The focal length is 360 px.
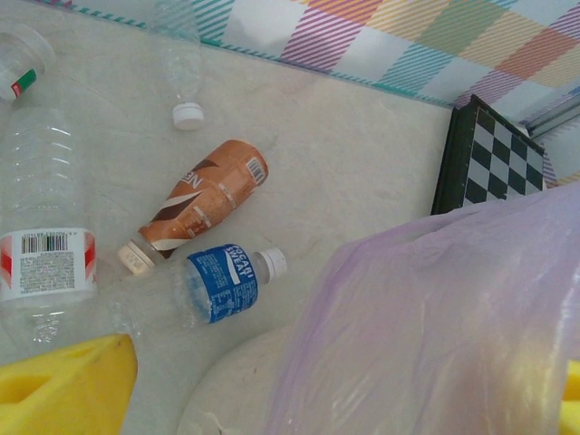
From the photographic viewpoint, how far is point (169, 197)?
0.337 metres

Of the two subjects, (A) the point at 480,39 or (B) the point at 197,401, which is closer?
(B) the point at 197,401

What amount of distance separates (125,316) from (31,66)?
0.786 feet

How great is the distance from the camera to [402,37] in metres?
0.504

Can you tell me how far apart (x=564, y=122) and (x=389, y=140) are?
1.466ft

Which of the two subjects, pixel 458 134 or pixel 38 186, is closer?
pixel 38 186

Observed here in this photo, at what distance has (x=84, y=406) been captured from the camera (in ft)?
0.232

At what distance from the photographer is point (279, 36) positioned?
0.482m

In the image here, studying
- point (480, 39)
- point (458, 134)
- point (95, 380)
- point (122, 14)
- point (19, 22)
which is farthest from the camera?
point (458, 134)

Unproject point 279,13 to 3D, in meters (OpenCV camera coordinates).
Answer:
(-0.007, -0.260, 0.447)

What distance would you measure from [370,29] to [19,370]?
53.3 centimetres

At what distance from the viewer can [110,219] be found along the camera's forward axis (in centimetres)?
33.9

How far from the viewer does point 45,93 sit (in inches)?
13.86

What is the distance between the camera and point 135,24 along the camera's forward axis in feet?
1.427

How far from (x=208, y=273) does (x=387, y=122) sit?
38.9cm

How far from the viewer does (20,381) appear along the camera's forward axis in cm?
7.0

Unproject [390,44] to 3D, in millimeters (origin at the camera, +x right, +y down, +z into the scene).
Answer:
(153, -253, 514)

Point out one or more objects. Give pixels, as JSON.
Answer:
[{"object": "bag", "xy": [435, 317]}]
